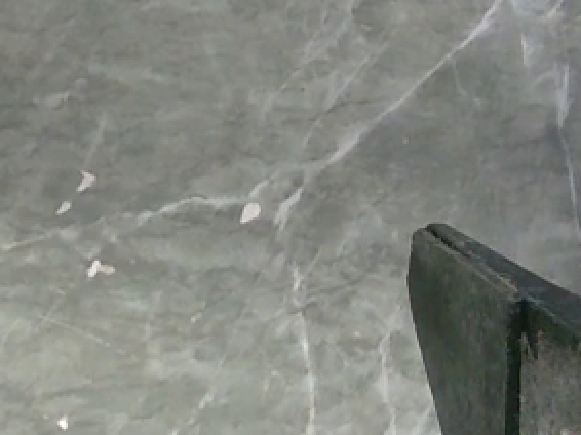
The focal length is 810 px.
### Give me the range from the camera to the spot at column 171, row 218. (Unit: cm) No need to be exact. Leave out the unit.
37

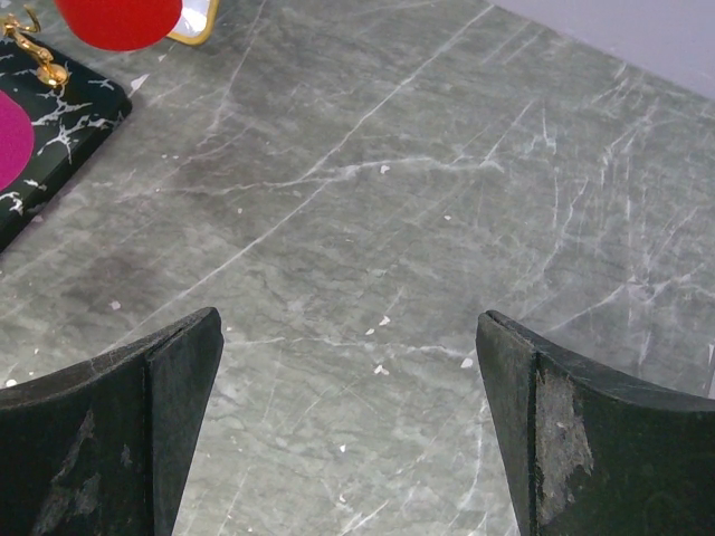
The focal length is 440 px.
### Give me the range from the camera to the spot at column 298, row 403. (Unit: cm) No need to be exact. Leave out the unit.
35

